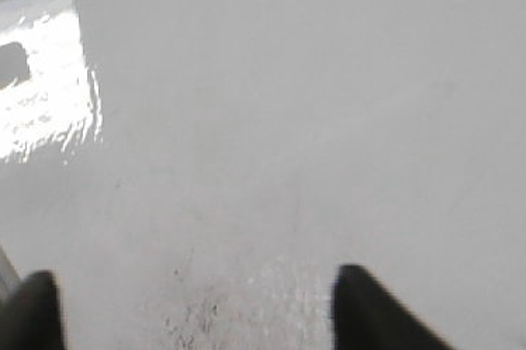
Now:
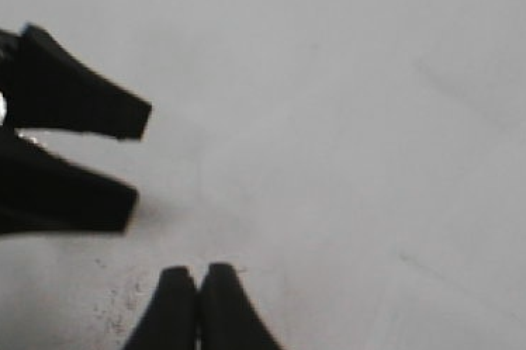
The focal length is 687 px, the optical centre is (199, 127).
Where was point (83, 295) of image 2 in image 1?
[156, 306]
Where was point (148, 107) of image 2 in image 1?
moved
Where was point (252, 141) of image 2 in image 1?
[362, 180]
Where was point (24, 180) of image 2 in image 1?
moved
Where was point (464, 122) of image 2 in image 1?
out of view
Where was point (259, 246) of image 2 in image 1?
hidden
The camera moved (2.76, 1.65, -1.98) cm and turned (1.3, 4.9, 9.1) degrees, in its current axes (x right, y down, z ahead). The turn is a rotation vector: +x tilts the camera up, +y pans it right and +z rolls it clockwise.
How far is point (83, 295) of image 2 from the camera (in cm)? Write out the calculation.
Same point in image 1: (156, 306)
Lens distortion: small
Without the rotation = (156, 306) rotated by (-1.3, -4.9, -9.1) degrees = (127, 333)
Shift in x = 127 - 83 = 44 px
Pixels from centre = 127 - 199 = -72 px
Depth = (focal length * move right - pixels from centre * move ahead) / shift = (687 * 2.76 - (-72) * (-1.98)) / 44 = (1896.12 - 142.56) / 44 = 1753.56 / 44 = 39.9 cm
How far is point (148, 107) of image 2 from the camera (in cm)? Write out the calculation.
Same point in image 1: it moved, so can't triangulate
Depth by eye ~ 33.7 cm
